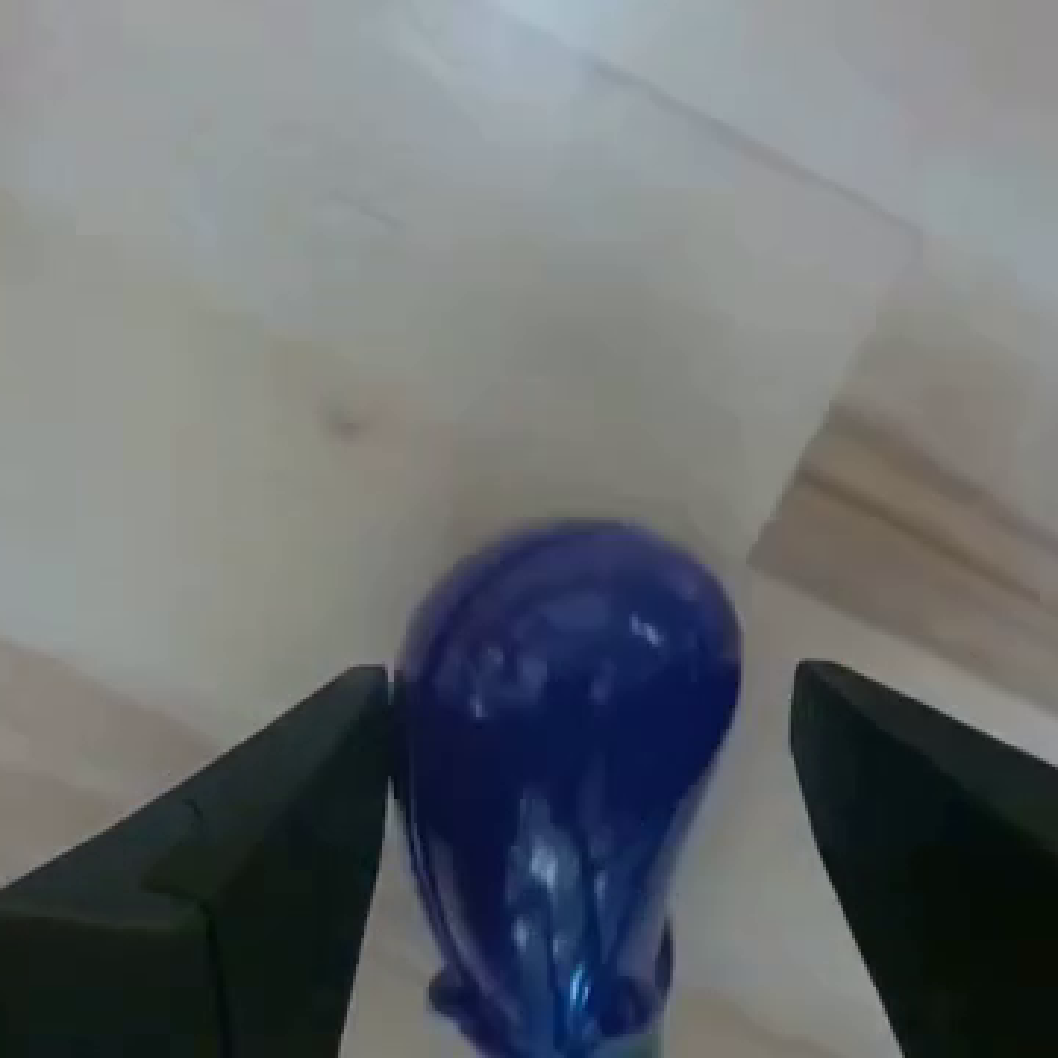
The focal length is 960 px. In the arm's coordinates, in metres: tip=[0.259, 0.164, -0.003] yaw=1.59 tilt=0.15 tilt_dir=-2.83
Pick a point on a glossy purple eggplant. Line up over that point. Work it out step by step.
Glossy purple eggplant: pixel (568, 674)
Going straight down, the gripper lands at: (596, 697)
Gap right in the image ~ -0.003 m
Gap up in the image ~ 0.006 m
Image right, in the arm's axes = (cos(yaw), sin(yaw)) = (cos(1.59), sin(1.59)) = (-0.019, 1.000)
Image up, in the arm's axes = (-sin(yaw), cos(yaw)) = (-1.000, -0.019)
Move = gap right * image right + gap up * image up = -0.003 * (-0.019, 1.000) + 0.006 * (-1.000, -0.019) = (-0.006, -0.003) m
Target = tip + move = (0.259, 0.164) + (-0.006, -0.003) = (0.253, 0.161) m
Length of the move = sqrt((-0.006)**2 + (-0.003)**2) = 0.007 m
Lined up to begin with (within 0.02 m)? 0.007 < 0.02, so yes
